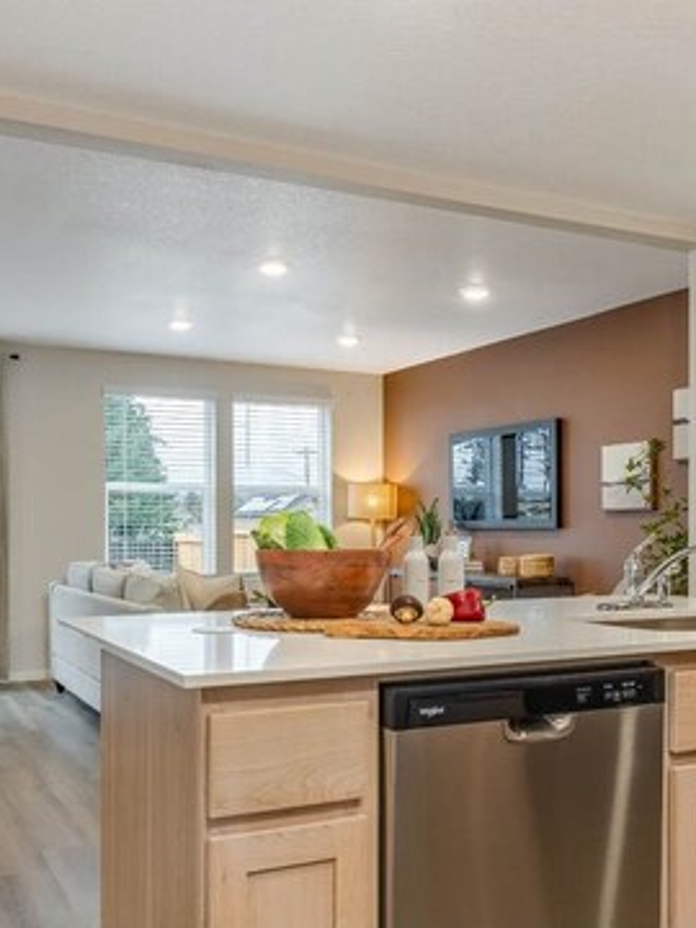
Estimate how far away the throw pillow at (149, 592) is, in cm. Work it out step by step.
Endpoints: (123, 589), (182, 599)
Physical span ≈ 29.6 cm
Apparent span = sqrt((182 - 123)^2 + (599 - 589)^2) = 60 px
Focal length ≈ 970 px
Distance from the camera = focal length * physical span / apparent span = 970 * 29.6 / 60 = 478.5 cm
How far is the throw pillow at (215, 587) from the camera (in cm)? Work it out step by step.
Endpoints: (177, 589), (246, 589)
Physical span ≈ 33.8 cm
Apparent span = 246 - 177 = 69 px
Distance from the camera = focal length * physical span / apparent span = 970 * 33.8 / 69 = 475.2 cm
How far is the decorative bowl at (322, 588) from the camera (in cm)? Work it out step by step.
Endpoints: (257, 567), (388, 567)
Physical span ≈ 30.3 cm
Apparent span = 388 - 257 = 131 px
Distance from the camera = focal length * physical span / apparent span = 970 * 30.3 / 131 = 224.4 cm
